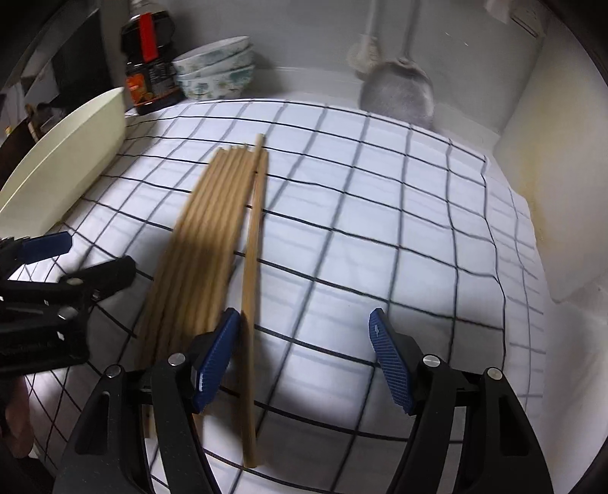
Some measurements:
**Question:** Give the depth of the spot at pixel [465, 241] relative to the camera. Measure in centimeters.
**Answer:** around 15.6 cm

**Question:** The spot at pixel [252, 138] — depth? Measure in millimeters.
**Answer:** around 213 mm

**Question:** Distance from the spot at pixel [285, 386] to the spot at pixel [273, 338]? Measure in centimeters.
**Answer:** around 2.7 cm

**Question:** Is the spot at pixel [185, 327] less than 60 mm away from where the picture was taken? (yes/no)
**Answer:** no

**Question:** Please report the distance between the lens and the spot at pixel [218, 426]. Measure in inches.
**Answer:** around 3.6 in

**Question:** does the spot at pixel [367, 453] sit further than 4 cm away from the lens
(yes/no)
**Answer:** yes

